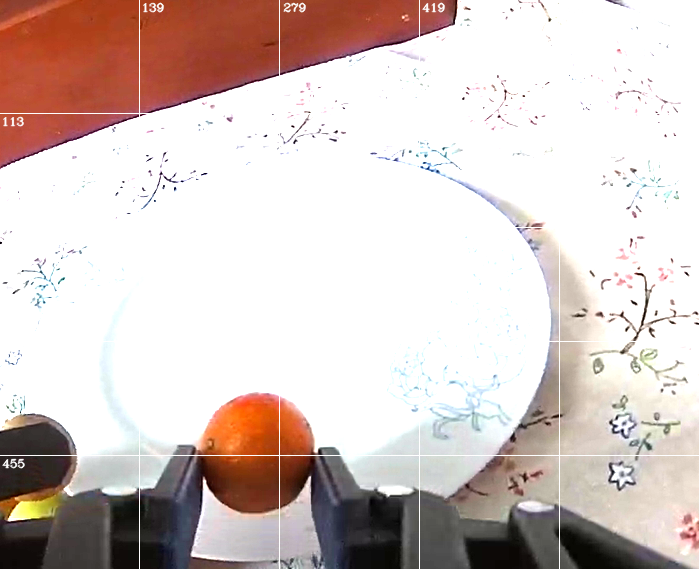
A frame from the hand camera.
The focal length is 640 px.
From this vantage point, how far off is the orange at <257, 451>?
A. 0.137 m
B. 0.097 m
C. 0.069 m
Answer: A
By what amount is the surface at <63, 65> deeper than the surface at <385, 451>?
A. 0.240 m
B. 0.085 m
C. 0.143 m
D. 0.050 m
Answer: C
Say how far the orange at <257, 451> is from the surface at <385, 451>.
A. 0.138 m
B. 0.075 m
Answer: B
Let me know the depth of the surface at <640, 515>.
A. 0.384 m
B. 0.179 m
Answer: B
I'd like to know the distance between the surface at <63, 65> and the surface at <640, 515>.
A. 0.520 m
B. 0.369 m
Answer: B
